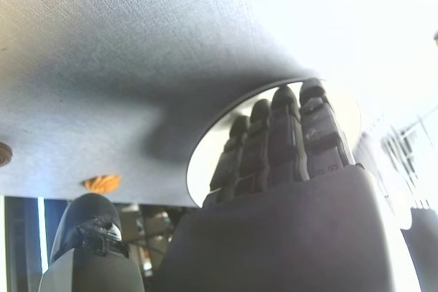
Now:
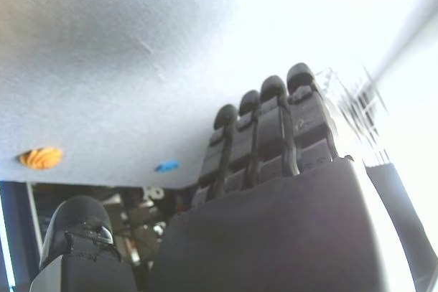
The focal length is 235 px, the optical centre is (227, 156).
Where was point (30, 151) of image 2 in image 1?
[95, 177]
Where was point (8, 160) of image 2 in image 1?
[75, 184]
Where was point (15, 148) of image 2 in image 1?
[84, 176]
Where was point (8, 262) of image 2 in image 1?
[44, 269]
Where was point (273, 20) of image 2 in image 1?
[346, 82]
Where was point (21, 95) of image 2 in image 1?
[110, 138]
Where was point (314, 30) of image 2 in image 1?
[380, 89]
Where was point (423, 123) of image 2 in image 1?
out of view
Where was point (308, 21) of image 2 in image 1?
[377, 82]
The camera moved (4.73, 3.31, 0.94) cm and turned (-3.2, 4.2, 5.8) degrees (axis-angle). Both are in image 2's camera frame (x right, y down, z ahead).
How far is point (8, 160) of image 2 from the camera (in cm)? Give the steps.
In image 1: (75, 184)
Lens distortion: small
Corrected for the turn = (75, 184) rotated by (3.2, -4.2, -5.8) degrees = (54, 189)
Parallax in x = 54 - 8 = 46 px
Pixels from centre = 54 - 227 = -173 px
Depth = (focal length * move right - pixels from centre * move ahead) / parallax = (235 * 4.73 - (-173) * 0.94) / 46 = (1111.55 - (-162.62)) / 46 = 1274.17 / 46 = 27.7 cm
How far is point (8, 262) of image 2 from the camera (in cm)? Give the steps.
In image 1: (44, 269)
Lens distortion: too large to triangulate
Depth ~ 45.4 cm
